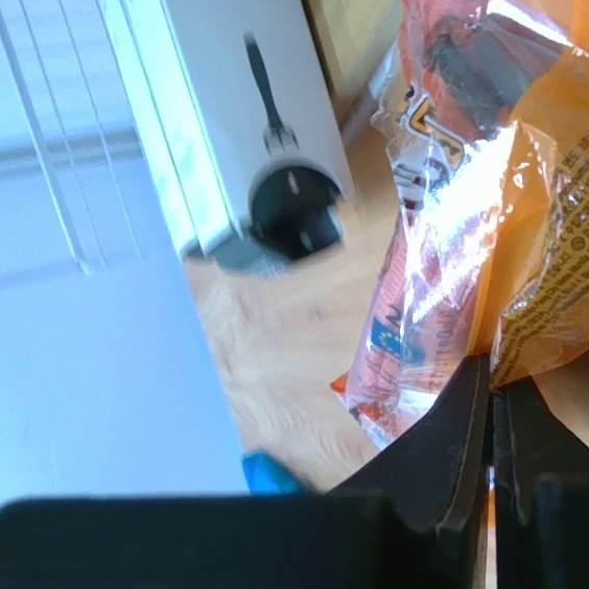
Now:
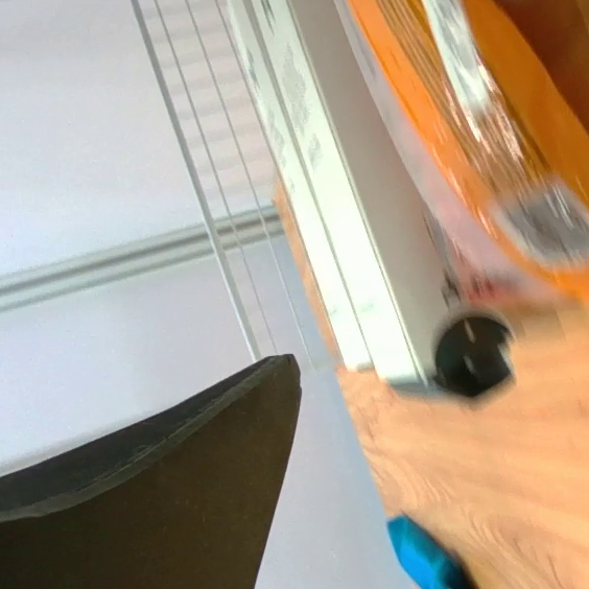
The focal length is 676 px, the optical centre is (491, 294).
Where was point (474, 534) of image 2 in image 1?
[318, 457]
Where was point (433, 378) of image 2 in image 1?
[249, 229]
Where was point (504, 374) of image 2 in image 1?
[333, 239]
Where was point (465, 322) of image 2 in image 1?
[288, 171]
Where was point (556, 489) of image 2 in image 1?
hidden
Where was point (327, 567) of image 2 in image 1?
hidden
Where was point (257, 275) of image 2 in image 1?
[101, 198]
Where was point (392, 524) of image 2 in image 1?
[239, 463]
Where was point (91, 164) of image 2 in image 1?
out of view
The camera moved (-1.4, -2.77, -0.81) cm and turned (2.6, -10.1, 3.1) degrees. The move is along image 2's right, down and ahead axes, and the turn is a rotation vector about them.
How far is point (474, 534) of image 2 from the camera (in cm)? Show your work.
In image 1: (318, 457)
Lens distortion: small
With the camera's turn undone = (318, 457) rotated by (-2.6, 10.1, -3.1) degrees = (449, 491)
Parallax in y = 491 − 534 = -43 px
Pixels from centre = 491 − 294 = 197 px
Depth = (focal length × move down − pixels from centre × move ahead) / parallax = (676 × (-2.77) − 197 × (-0.81)) / (-43) = (-1872.52 − (-159.57)) / (-43) = -1712.95 / (-43) = 39.8 cm
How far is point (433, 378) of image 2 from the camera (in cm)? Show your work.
In image 1: (249, 229)
Lens distortion: small
With the camera's turn undone = (249, 229) rotated by (-2.6, 10.1, -3.1) degrees = (375, 272)
Parallax in y = 272 − 378 = -106 px
Pixels from centre = 272 − 294 = -22 px
Depth = (focal length × move down − pixels from centre × move ahead) / parallax = (676 × (-2.77) − (-22) × (-0.81)) / (-106) = (-1872.52 − 17.82) / (-106) = -1890.34 / (-106) = 17.8 cm
